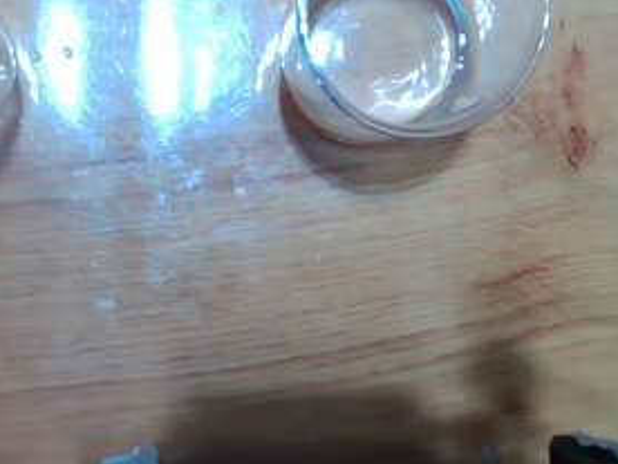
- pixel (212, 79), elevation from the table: 0 mm
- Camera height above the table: 426 mm
